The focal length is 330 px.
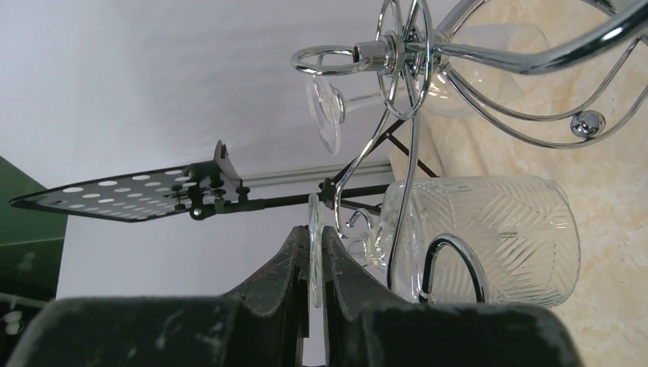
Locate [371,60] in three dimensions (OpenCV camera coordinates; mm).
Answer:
(21, -55, 146)

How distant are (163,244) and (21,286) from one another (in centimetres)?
169.9

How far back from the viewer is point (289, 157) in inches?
36.79

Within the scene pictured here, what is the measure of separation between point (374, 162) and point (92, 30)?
0.767 metres

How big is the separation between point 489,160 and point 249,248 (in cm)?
63.5

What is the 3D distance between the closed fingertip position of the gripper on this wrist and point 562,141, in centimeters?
42.7

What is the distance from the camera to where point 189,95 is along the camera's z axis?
652mm

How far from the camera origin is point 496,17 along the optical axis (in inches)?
20.32

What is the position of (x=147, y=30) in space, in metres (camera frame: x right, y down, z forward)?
(-0.277, -0.243, 0.511)

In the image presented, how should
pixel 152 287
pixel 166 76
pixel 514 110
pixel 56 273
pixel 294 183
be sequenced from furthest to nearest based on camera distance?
1. pixel 56 273
2. pixel 294 183
3. pixel 152 287
4. pixel 166 76
5. pixel 514 110

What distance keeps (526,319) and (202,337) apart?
1.26 inches

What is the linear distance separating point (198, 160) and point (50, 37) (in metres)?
0.406

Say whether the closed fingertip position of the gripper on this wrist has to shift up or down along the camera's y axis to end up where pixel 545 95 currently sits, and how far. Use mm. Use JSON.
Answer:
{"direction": "up", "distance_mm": 142}

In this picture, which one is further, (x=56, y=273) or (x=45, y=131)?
(x=56, y=273)

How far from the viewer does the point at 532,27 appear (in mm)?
434

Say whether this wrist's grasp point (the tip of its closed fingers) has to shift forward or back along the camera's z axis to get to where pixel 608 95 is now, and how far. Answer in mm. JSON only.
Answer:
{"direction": "forward", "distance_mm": 215}

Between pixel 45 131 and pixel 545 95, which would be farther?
pixel 45 131

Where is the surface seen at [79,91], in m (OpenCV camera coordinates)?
(-0.442, -0.170, 0.589)

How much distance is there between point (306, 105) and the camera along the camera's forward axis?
748mm

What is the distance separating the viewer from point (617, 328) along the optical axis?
38.5 cm

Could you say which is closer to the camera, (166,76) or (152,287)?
(166,76)

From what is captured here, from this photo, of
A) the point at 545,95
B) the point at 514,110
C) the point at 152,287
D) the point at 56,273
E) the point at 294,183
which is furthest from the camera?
the point at 56,273

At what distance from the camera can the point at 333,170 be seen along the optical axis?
101.9cm

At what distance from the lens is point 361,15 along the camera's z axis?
22.04 inches

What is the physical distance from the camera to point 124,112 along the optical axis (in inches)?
25.80

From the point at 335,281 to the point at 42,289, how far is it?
2647 millimetres

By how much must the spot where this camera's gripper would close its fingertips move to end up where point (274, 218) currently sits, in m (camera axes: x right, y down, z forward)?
(-0.139, 0.073, 0.806)
